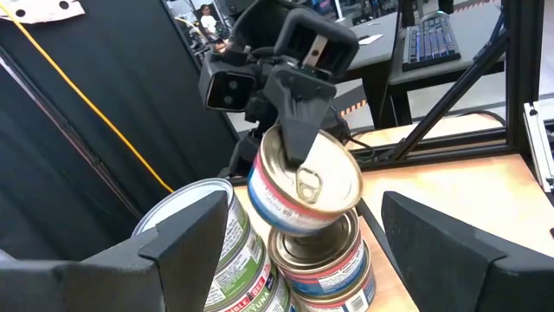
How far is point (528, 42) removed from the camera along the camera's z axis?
0.43 meters

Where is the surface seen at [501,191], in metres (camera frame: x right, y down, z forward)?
(0.391, 0.057, 0.488)

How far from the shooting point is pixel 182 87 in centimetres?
173.9

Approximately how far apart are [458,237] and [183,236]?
2.68 inches

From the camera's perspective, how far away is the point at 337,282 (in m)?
0.24

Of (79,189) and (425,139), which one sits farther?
(79,189)

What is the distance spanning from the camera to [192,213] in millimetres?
86

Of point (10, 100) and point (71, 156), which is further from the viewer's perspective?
point (71, 156)

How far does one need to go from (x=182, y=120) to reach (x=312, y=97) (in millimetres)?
1688

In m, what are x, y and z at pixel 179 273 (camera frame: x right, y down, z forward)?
(-0.024, 0.028, 0.068)

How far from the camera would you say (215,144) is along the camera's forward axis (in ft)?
6.37

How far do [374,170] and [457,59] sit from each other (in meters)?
0.43

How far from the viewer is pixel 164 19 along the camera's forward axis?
158.7cm

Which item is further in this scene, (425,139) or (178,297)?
(425,139)

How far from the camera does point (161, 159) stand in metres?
1.77

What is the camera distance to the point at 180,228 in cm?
7.5

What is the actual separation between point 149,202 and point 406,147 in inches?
69.93
